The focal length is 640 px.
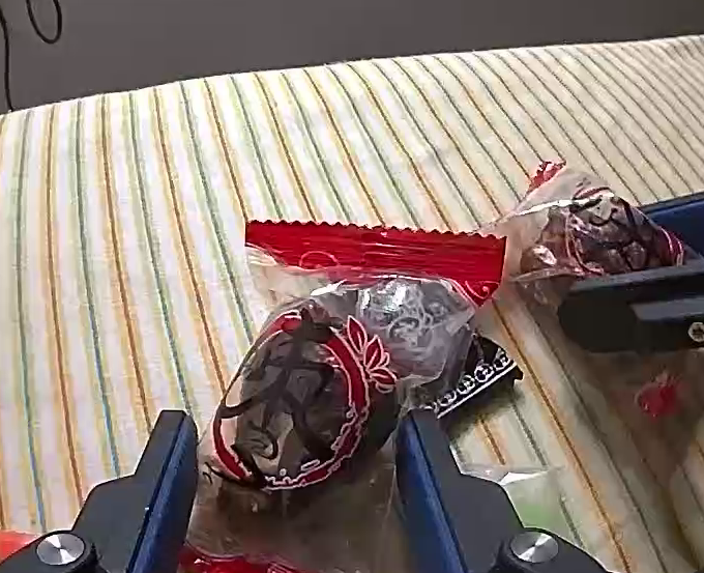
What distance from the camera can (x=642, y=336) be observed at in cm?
12.9

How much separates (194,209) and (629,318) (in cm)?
12.1

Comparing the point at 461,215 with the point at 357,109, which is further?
the point at 357,109

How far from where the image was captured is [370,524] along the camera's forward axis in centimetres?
12.3

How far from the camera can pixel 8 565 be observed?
69 millimetres

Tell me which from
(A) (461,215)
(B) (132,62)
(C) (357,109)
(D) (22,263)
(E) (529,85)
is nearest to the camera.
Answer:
(D) (22,263)

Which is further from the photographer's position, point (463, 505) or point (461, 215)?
point (461, 215)

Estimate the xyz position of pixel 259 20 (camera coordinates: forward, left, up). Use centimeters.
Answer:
(52.5, 7.9, 23.5)

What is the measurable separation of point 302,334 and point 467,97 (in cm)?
14.8

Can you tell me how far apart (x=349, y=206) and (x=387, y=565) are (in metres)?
0.104

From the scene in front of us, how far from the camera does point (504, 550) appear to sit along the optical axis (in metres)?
0.079

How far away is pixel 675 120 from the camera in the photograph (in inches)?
9.50

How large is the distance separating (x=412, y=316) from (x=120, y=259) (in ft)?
0.265

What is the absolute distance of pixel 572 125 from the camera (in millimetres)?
229

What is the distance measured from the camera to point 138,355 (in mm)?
148

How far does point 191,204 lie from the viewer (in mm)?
180

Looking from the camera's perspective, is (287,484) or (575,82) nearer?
(287,484)

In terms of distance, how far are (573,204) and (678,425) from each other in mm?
67

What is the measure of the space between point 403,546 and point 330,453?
3.2cm

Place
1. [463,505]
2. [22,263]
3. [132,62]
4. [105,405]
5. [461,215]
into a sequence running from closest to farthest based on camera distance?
[463,505] → [105,405] → [22,263] → [461,215] → [132,62]

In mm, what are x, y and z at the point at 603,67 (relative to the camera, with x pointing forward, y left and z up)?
(260, -114, 96)

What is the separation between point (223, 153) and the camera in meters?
0.195

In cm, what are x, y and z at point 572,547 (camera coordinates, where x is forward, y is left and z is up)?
(7.8, -3.0, -3.5)
